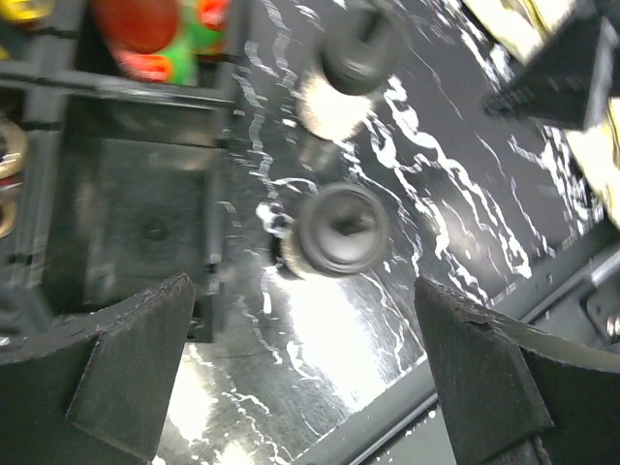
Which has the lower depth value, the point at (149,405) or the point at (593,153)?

The point at (149,405).

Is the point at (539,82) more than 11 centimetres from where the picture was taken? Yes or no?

Yes.

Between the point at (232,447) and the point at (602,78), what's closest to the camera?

The point at (602,78).

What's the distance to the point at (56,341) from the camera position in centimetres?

Around 7.9 centimetres.

